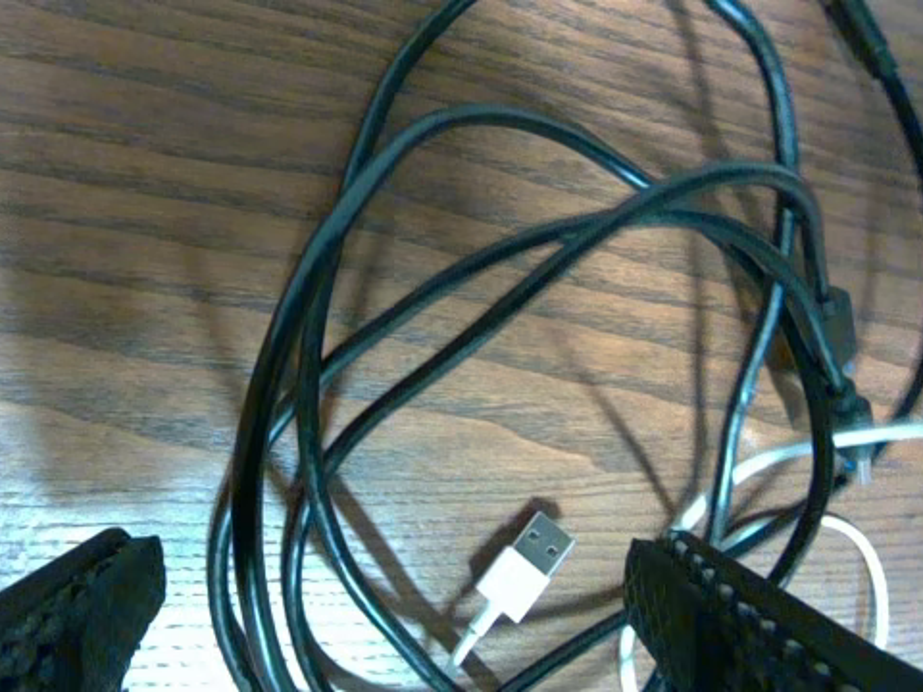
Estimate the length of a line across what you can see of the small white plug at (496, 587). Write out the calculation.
Actual span ≈ 1.4 cm
Endpoints: (481, 576), (526, 610)
Apparent span = √((526 − 481)² + (610 − 576)²) = 56 px
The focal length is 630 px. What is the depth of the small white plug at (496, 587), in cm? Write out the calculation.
Distance from the camera = focal length × actual span ÷ apparent span = 630 × 1.4 ÷ 56 = 15.8 cm
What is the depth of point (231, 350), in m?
0.138
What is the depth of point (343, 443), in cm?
14.7
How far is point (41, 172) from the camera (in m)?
0.123
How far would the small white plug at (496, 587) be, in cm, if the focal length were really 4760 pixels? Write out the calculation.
Distance from the camera = focal length × actual span ÷ apparent span = 4760 × 1.4 ÷ 56 = 119.0 cm
